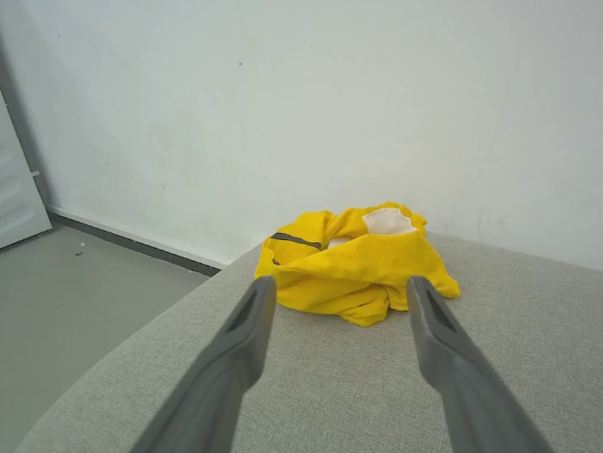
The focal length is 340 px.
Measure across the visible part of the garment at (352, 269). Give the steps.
Real size ≈ 10.9 cm
Edges: (335, 214), (370, 325)
Apparent size = √((370 - 335)² + (325 - 214)²) = 116 px
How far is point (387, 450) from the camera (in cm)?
21.6
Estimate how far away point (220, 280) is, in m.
0.399
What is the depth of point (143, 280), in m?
1.029
